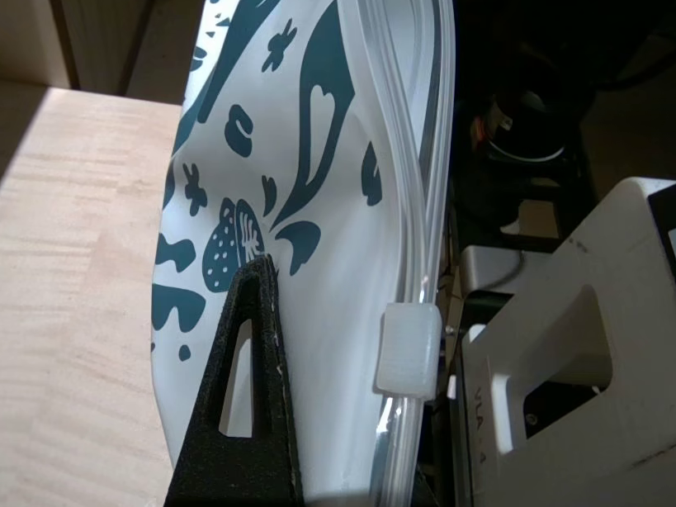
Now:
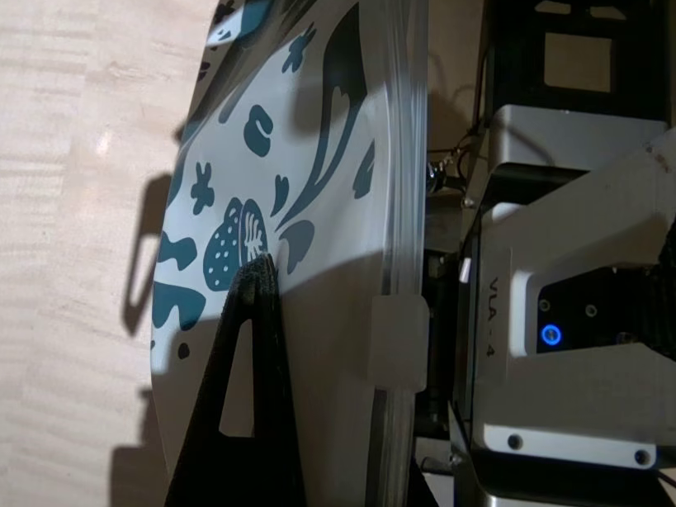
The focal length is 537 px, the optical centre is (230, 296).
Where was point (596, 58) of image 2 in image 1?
[542, 215]
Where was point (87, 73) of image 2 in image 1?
[118, 187]
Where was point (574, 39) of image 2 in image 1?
[524, 201]
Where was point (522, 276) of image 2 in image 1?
[500, 379]
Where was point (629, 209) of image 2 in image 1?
[566, 289]
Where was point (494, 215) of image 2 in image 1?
[471, 336]
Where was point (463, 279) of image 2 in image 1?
[451, 395]
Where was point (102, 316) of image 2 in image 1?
[111, 365]
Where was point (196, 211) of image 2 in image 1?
[192, 212]
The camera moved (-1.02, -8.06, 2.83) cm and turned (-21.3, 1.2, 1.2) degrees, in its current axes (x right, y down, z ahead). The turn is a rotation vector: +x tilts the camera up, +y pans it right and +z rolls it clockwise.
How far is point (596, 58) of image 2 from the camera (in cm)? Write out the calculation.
Same point in image 1: (542, 215)
Lens distortion: small
Without the rotation = (542, 215) rotated by (21.3, -1.2, -1.2) degrees = (566, -18)
Parallax in y = -18 - 58 = -76 px
Pixels from centre = -18 - 296 = -314 px
Depth = (focal length * move down - pixels from centre * move ahead) / parallax = (537 * (-8.06) - (-314) * 2.83) / (-76) = (-4328.22 - (-888.62)) / (-76) = -3439.6 / (-76) = 45.3 cm
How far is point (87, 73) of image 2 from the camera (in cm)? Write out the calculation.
Same point in image 1: (118, 187)
Lens distortion: small
Without the rotation = (118, 187) rotated by (21.3, -1.2, -1.2) degrees = (82, -48)
Parallax in y = -48 - 73 = -121 px
Pixels from centre = -48 - 296 = -344 px
Depth = (focal length * move down - pixels from centre * move ahead) / parallax = (537 * (-8.06) - (-344) * 2.83) / (-121) = (-4328.22 - (-973.52)) / (-121) = -3354.7 / (-121) = 27.7 cm
